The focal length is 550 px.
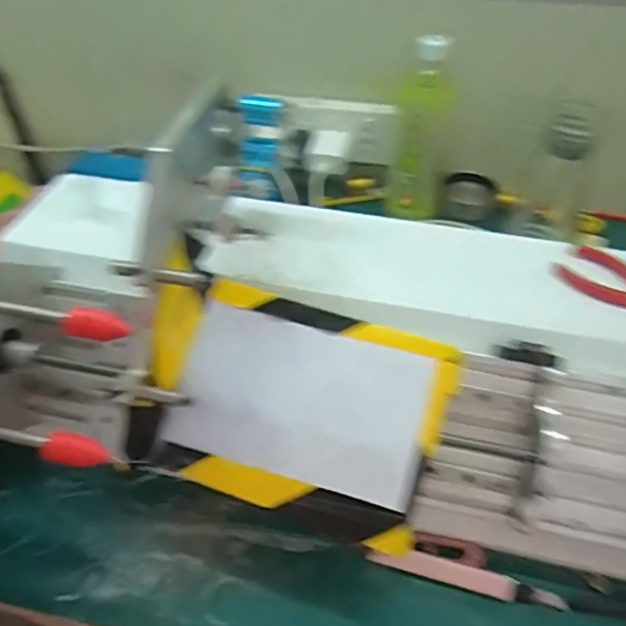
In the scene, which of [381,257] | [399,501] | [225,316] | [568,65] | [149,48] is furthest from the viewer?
[149,48]

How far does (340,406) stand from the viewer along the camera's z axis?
390 mm

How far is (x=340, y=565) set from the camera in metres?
0.428

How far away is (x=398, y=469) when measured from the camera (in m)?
0.373

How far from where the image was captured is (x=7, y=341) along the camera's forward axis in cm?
43.1

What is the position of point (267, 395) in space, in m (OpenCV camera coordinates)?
(-0.033, 0.060, 0.401)

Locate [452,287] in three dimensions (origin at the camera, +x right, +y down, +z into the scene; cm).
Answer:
(11.3, -2.0, 44.7)

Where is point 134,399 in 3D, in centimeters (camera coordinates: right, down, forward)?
(-12.0, 5.8, 37.0)

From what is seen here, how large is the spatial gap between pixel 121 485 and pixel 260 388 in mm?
166

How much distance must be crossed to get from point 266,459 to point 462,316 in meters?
0.185

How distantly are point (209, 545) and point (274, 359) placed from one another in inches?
6.31

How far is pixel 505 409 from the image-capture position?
39.4 centimetres

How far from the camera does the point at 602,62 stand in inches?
25.07

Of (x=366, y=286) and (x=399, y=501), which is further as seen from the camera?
(x=366, y=286)

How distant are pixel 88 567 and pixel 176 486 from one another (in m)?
0.086

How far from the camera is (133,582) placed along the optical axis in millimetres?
415

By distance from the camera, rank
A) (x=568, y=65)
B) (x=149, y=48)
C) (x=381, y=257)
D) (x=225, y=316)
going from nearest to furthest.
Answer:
(x=225, y=316)
(x=381, y=257)
(x=568, y=65)
(x=149, y=48)

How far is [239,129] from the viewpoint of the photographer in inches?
17.81

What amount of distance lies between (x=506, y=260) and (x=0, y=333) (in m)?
0.409

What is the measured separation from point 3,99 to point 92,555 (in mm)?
725

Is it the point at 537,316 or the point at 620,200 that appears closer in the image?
the point at 537,316

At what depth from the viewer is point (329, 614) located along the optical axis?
40.9 centimetres

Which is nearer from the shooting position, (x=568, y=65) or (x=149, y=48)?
(x=568, y=65)
